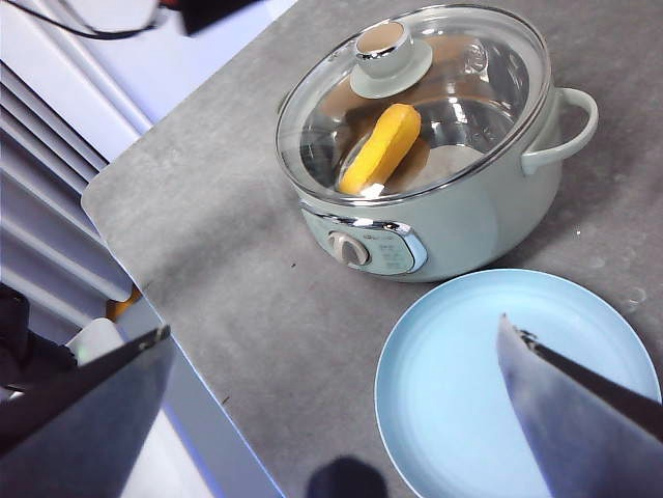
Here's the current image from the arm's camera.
So how far is the surface at [378, 277] from the surface at [496, 426]?

about 0.157 meters

Could you estimate how far the surface at [126, 52] is from the camera?

about 1.328 meters

How far does the camera sit from the surface at [2, 270]?

about 1.440 meters

Camera distance of the surface at [23, 283]?

about 1.496 meters

How far is the surface at [496, 426] from where the picture was taken?

about 0.349 meters

the depth at the surface at [471, 116]?

about 0.491 meters

Need depth of the surface at [378, 277] from the camera.

about 0.433 meters

Please tell me the depth of the surface at [359, 70] as seen from the camera.

about 0.386 meters

